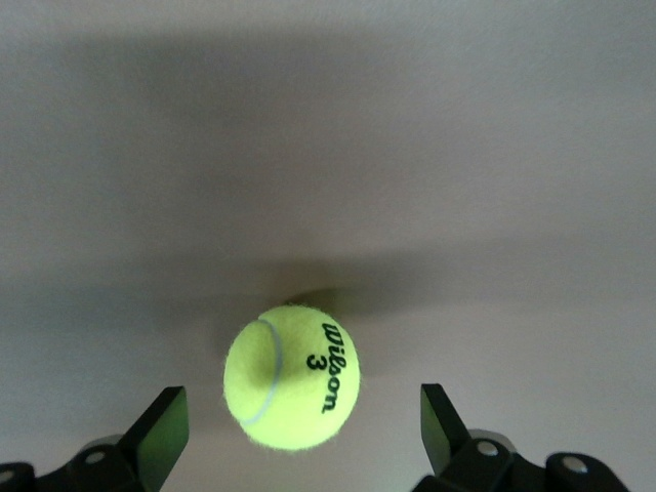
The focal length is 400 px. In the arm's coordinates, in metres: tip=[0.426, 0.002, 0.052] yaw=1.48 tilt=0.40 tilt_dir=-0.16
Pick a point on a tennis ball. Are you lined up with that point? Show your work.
Tennis ball: pixel (292, 368)
Where the gripper would land: (305, 381)
Offset right in the picture ≈ -0.005 m
Offset up in the picture ≈ 0.004 m
Picture right, in the arm's axes = (cos(yaw), sin(yaw)) = (cos(1.48), sin(1.48)) = (0.091, 0.996)
Picture up, in the arm's axes = (-sin(yaw), cos(yaw)) = (-0.996, 0.091)
Move = offset right × picture right + offset up × picture up = -0.005 × (0.091, 0.996) + 0.004 × (-0.996, 0.091) = (-0.004, -0.005) m
Target = tip + move = (0.426, 0.002) + (-0.004, -0.005) = (0.422, -0.003) m
Distance to move = √((-0.004)² + (-0.005)²) = 0.006 m
Lined up (within 0.02 m)? 0.006 < 0.02, so yes
